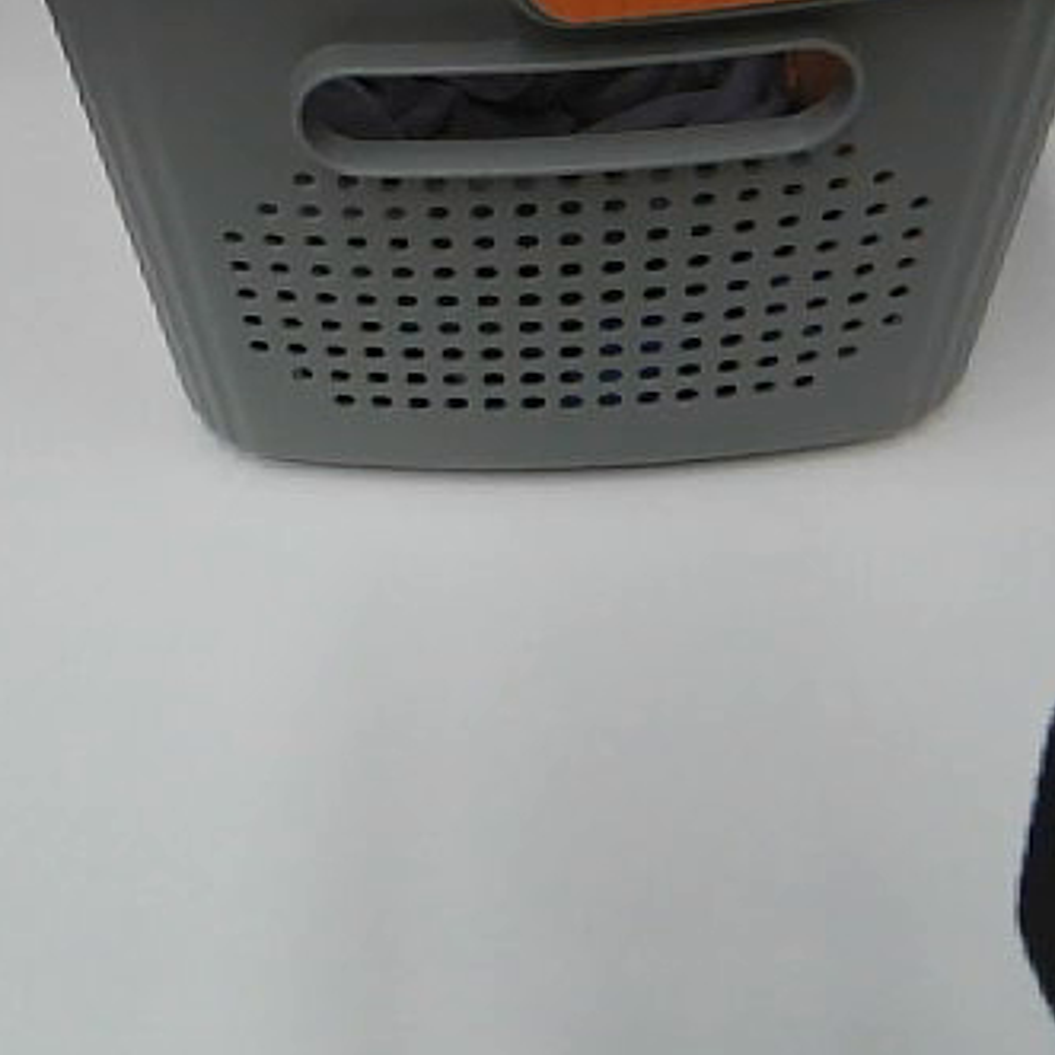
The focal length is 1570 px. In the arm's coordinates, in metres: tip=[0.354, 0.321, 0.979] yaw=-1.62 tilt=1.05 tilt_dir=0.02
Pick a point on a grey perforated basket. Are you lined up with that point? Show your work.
Grey perforated basket: at (578, 320)
Going straight down, the gripper lands: below the image
Error right in the image ~ 0.025 m
Error up in the image ~ 0.213 m
Image right, in the arm's axes = (cos(yaw), sin(yaw)) = (cos(-1.62), sin(-1.62)) = (-0.049, -0.999)
Image up, in the arm's axes = (-sin(yaw), cos(yaw)) = (0.999, -0.049)
Move = error right * image right + error up * image up = 0.025 * (-0.049, -0.999) + 0.213 * (0.999, -0.049) = (0.212, -0.035) m
Target = tip + move = (0.354, 0.321) + (0.212, -0.035) = (0.566, 0.286) m
Length of the move = sqrt(0.212**2 + (-0.035)**2) = 0.215 m
Lined up (within 0.02 m)? 0.215 >= 0.02, so no
